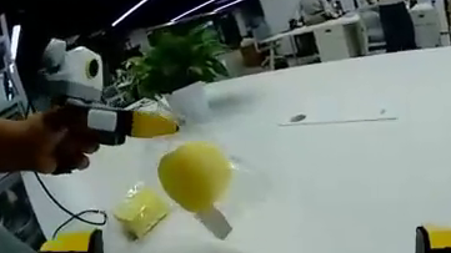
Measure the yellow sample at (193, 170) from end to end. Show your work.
Real size ≈ 7.1 cm
Edges: (172, 150), (220, 197)
Apparent size = sqrt((220 - 172)^2 + (197 - 150)^2) = 67 px
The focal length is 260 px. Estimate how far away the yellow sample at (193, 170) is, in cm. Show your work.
Distance = focal length * real size / apparent size = 260 * 7.1 / 67 = 27.6 cm
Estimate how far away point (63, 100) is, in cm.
23.8
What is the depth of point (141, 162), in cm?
69.8
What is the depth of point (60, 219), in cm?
49.3
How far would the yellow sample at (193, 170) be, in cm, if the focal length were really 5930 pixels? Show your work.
Distance = focal length * real size / apparent size = 5930 * 7.1 / 67 = 628.4 cm
